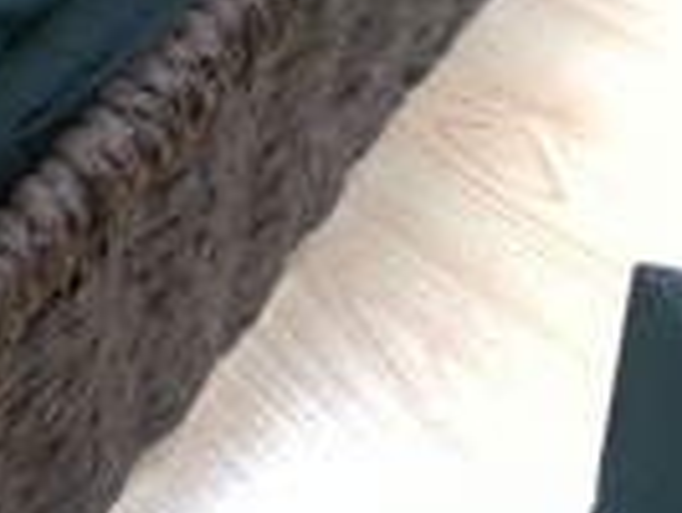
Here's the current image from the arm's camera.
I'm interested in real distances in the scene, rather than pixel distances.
Q: Estimate the distance that separates the spot at (x=458, y=300) and the spot at (x=171, y=418). No need to be exact. Reply in plain English.
A: About 7 cm, straight-line.
Q: whats closer to the camera the spot at (x=505, y=156) or the spot at (x=346, y=474)
Reply in plain English.
A: That's the spot at (x=346, y=474).
Q: Which lies at the greater depth: the spot at (x=566, y=7) or the spot at (x=535, y=377)? Reply in plain English.
A: The spot at (x=566, y=7) lies farther out.
Q: Does the camera see the spot at (x=458, y=300) from a shorter distance than the spot at (x=171, y=418)? Write 1 for yes and 0 for no.
A: 0
Q: How far does the spot at (x=156, y=464) lie from the point of view of this shot? No need to be exact. Reply in plain English.
A: Close to 21 cm.
Q: Please give distance of the spot at (x=346, y=474) from the spot at (x=566, y=7). No need to be exact. Reply in plain English.
A: About 14 cm.
Q: Next, the distance between the spot at (x=535, y=377) and the spot at (x=505, y=156). No need to be exact. Reply in plain English.
A: About 5 cm.
